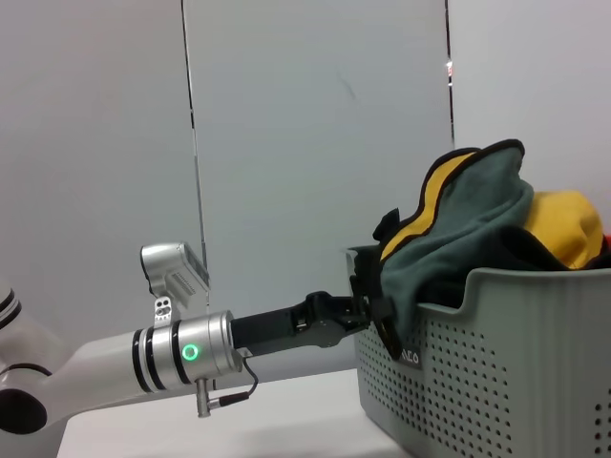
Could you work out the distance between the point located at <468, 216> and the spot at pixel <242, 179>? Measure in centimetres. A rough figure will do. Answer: Approximately 37cm.
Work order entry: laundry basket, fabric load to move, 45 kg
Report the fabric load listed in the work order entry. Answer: The fabric load listed is 45 kg.
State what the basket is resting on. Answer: The basket is resting on a white surface.
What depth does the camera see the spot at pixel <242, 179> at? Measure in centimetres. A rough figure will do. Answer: The camera is 80cm from the spot at pixel <242, 179>.
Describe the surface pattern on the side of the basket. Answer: The side of the grey basket is covered with rows of small dark holes.
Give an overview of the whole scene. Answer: A white and silver robot arm with a black gripper reaches from the left towards a grey basket on a white surface. The basket is piled with fabric items in grey-green, yellow, black and a bit of red. Plain pale panels with thin vertical gaps stand behind them.
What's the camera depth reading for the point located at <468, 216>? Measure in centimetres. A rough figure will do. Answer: 51cm, roughly.
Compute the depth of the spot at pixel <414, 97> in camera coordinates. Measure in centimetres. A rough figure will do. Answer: It's roughly 87cm from the lens.
